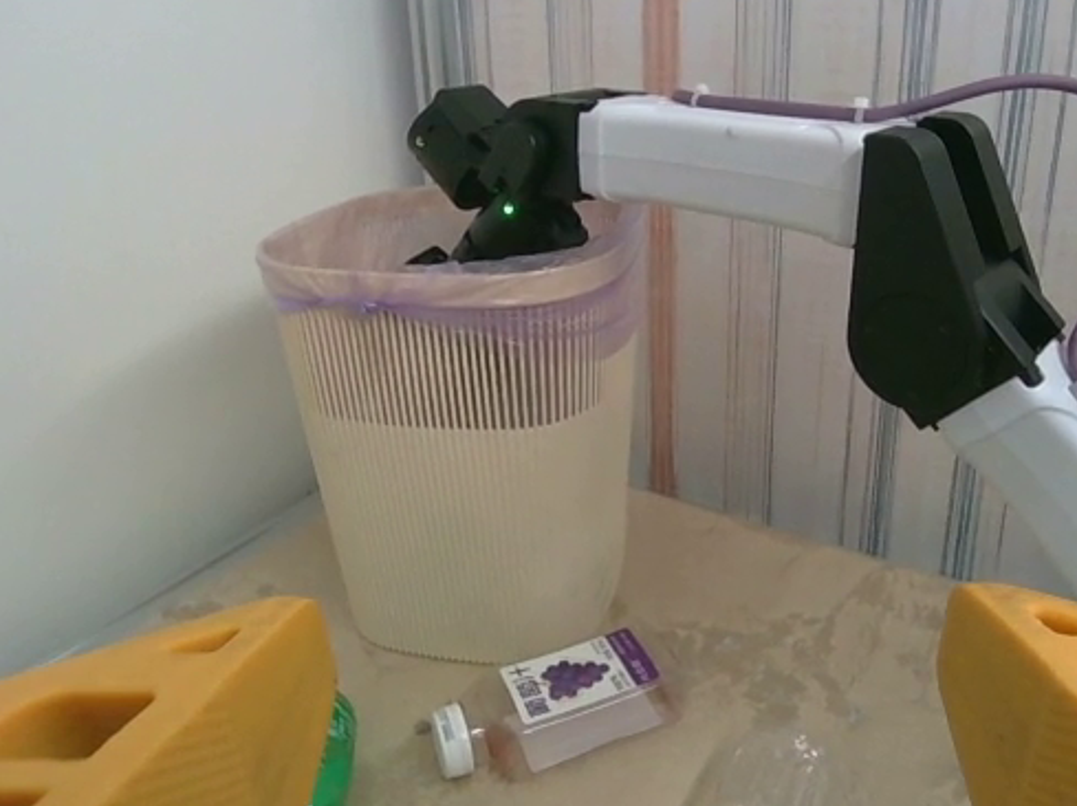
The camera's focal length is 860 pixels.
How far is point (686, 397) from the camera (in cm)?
86.3
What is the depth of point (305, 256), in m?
0.62
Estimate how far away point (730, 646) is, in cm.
62.9
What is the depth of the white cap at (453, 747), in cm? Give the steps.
Physical size ≈ 4.0 cm
Edges: (444, 708), (461, 776)
Size in the image = √((461 - 444)² + (776 - 708)²) = 70 px
Depth = focal length × physical size / size in the image = 860 × 4.0 / 70 = 49.1 cm
